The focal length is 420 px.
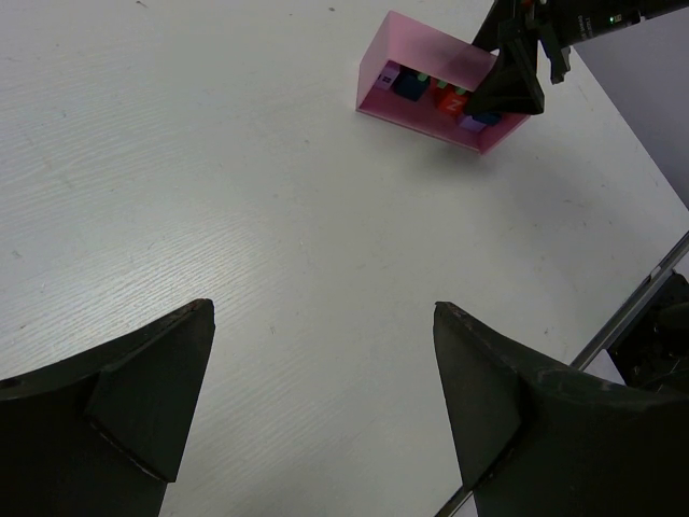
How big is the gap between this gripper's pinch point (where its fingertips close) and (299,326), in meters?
0.211

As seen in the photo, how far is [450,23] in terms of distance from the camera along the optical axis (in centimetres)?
55.9

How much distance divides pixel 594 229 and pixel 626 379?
0.187 m

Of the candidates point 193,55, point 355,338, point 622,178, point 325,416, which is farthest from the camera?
point 622,178

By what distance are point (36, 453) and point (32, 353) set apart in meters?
0.269

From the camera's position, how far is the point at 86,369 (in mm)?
84

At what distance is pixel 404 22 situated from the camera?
1.360 ft

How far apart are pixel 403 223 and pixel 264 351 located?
0.623 ft

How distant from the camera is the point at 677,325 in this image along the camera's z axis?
0.485m

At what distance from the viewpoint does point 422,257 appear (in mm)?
424

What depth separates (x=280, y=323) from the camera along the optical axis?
0.350m

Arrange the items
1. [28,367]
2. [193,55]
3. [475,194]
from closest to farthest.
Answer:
[28,367] < [193,55] < [475,194]

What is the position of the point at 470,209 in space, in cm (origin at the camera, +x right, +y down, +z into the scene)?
(14.9, -5.9, 46.9)

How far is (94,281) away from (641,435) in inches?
13.20

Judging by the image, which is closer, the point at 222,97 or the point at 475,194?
the point at 222,97

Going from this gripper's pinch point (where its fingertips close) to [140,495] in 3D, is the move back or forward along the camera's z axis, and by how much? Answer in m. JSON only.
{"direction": "back", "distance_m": 0.053}

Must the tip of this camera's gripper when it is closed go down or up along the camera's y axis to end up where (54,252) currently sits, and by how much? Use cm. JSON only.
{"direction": "up", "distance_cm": 2.4}

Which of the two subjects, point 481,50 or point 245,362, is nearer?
point 245,362

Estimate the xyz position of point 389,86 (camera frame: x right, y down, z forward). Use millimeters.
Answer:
(58, -195, 466)

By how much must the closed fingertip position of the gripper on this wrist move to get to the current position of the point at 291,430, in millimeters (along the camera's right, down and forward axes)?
(-30, 113, 178)

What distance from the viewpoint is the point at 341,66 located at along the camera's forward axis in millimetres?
463

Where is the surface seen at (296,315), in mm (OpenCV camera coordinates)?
(-34, 44, 357)

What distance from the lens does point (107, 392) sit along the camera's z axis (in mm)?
83

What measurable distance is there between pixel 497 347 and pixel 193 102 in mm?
368

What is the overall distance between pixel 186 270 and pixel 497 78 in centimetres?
32.6

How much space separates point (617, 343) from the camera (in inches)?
19.25
